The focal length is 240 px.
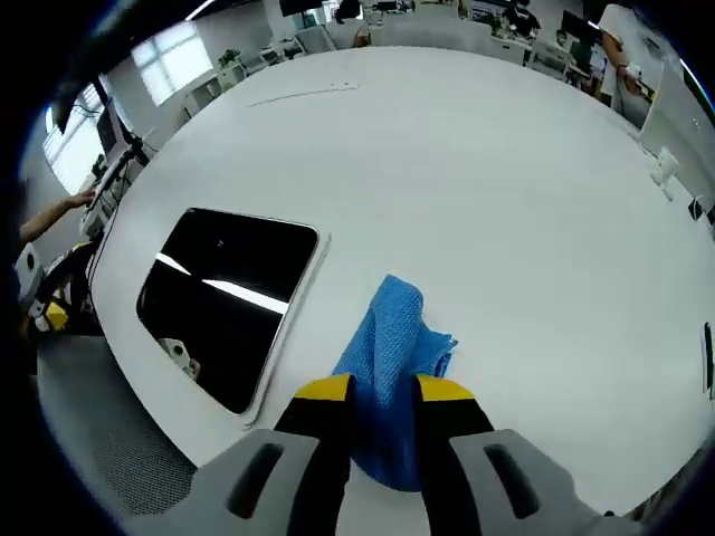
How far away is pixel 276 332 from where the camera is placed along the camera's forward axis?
149 millimetres

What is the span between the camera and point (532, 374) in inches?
4.69

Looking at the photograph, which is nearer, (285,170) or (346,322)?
(346,322)

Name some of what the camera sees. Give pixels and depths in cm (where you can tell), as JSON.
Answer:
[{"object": "blue cleaning cloth", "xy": [393, 335], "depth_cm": 11.0}, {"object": "mirror", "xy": [223, 302]}, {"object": "white table", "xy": [503, 201], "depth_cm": 19.0}]

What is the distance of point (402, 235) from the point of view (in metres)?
0.182

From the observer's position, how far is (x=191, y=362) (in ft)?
0.463

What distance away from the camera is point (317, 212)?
20.3 cm

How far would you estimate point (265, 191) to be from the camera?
0.757 feet

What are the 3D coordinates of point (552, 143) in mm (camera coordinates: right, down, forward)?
(284, -200, 242)

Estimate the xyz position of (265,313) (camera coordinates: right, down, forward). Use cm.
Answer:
(-7.5, 3.0, 15.6)

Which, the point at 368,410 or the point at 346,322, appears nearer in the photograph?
the point at 368,410

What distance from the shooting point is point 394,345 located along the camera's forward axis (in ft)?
0.354

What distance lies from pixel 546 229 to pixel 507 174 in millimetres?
77

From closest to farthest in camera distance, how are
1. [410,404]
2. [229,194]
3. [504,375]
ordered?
[410,404] → [504,375] → [229,194]

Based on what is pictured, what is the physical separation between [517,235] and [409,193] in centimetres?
10.4

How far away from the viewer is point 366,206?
20.0cm

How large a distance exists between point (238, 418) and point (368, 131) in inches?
13.12

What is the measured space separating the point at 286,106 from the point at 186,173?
9.43 inches
